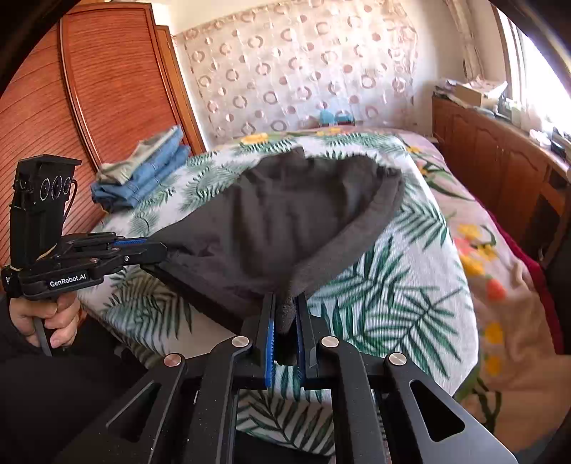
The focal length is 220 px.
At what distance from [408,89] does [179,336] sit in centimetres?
227.3

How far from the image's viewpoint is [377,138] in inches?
14.74

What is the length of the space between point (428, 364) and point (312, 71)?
2.207 meters

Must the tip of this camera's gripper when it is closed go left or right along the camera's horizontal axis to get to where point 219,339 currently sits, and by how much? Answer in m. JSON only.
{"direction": "left", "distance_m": 0.049}

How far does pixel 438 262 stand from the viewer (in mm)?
158

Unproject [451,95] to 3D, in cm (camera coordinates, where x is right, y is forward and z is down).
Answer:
(132.8, 111.6, -120.3)

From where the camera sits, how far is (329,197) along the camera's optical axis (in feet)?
0.799

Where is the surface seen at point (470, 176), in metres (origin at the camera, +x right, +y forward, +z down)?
(1.303, 1.140, -0.501)

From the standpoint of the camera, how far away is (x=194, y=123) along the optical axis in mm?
2076

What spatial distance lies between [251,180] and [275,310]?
229mm

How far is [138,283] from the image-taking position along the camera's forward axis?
22.9 centimetres

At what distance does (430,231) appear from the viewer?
183mm

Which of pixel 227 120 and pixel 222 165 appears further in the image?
pixel 227 120

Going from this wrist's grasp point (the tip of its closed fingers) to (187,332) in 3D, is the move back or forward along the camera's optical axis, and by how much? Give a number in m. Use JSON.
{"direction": "forward", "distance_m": 0.039}

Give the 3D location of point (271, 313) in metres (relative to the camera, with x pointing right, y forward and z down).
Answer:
(-0.006, 0.103, 0.030)

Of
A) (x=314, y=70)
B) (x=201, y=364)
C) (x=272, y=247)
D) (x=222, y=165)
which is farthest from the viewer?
(x=314, y=70)

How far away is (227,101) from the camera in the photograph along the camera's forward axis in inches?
75.03

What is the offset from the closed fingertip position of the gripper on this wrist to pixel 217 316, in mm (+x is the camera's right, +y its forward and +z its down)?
(-50, 29, 14)

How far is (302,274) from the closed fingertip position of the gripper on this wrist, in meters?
0.027

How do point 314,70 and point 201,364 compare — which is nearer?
point 201,364

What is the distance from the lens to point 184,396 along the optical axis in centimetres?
6.0

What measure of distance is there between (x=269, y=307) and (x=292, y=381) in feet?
0.203

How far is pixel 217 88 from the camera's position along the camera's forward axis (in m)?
1.816

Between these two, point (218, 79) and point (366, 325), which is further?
point (218, 79)

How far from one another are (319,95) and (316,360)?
220.7 cm

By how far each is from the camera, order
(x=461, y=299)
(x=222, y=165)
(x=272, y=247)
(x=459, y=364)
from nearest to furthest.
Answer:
(x=459, y=364) → (x=461, y=299) → (x=272, y=247) → (x=222, y=165)

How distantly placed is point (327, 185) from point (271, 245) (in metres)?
0.106
